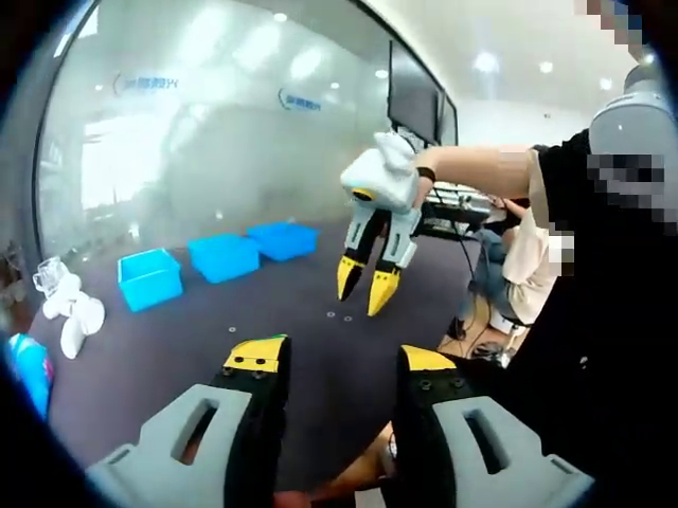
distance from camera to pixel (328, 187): 107.4 cm
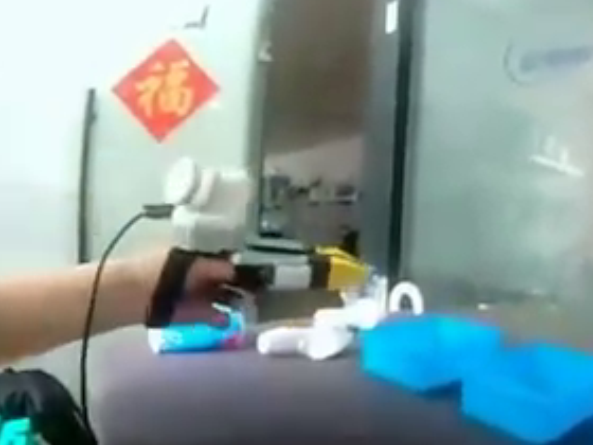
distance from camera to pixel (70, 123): 166.0 cm
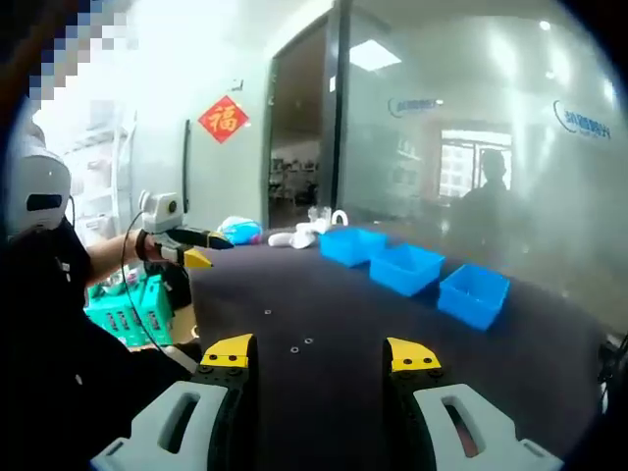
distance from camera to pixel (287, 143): 148.7 cm
